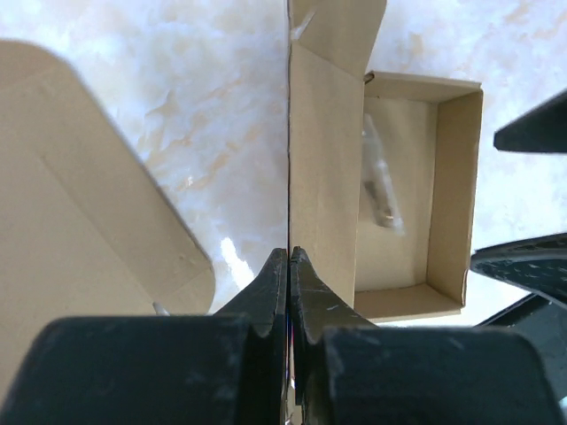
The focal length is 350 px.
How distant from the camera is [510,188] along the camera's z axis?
1.106ft

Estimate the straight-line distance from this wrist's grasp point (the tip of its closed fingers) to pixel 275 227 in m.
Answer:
0.14

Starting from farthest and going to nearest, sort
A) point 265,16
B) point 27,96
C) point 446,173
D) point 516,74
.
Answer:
point 516,74 → point 446,173 → point 265,16 → point 27,96

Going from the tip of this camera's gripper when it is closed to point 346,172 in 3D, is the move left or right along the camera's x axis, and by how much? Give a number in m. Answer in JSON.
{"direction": "right", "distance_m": 0.036}

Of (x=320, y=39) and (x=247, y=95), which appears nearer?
(x=320, y=39)

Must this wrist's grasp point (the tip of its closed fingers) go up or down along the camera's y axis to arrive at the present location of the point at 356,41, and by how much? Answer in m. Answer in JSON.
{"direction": "up", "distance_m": 0.121}

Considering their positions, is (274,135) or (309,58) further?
(274,135)

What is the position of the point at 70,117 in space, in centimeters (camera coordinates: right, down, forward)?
(-15.2, -6.7, 23.9)

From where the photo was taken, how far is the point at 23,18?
23.0cm

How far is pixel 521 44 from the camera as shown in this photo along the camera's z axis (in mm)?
318

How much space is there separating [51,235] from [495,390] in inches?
11.36

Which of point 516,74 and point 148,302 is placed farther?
point 516,74

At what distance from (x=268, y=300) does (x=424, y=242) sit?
0.867ft

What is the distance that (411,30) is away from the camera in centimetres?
29.2

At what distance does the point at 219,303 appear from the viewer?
0.29 meters

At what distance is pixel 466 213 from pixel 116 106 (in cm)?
28.3

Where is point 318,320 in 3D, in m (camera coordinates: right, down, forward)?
(0.007, 0.023, 0.074)

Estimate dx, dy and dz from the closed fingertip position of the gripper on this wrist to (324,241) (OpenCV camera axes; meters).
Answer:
(0.021, -0.003, 0.055)

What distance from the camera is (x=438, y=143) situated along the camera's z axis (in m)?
0.30

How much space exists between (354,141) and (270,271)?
137 mm

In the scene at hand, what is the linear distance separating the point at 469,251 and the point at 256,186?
0.590 ft

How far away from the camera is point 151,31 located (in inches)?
9.78

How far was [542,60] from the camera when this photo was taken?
0.33 m

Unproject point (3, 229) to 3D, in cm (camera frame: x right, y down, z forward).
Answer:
(-20.3, 1.2, 24.4)

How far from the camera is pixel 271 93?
0.898 ft

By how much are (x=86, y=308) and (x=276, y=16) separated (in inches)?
10.48

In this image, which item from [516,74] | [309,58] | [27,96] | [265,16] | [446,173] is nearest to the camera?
[309,58]
